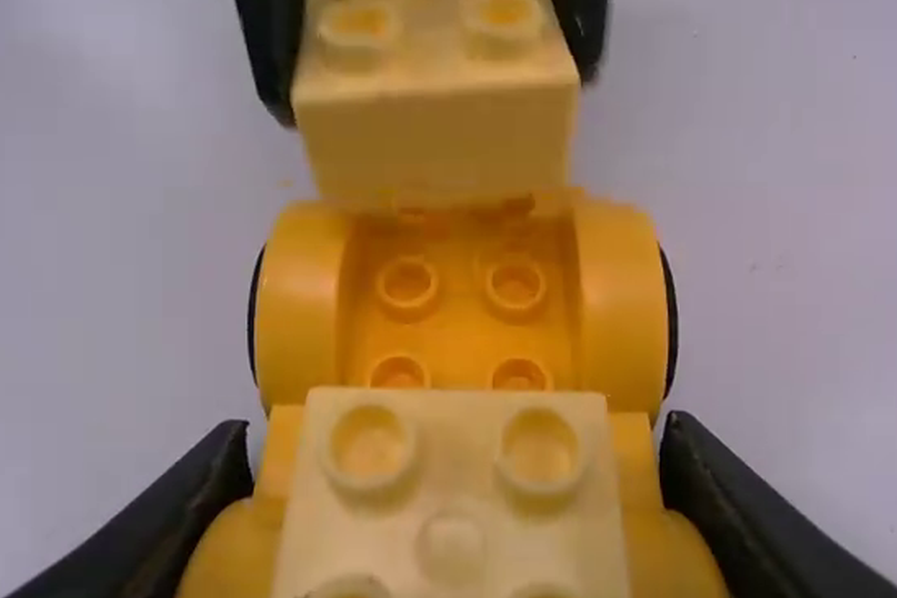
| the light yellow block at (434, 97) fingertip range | 5.3 centimetres |
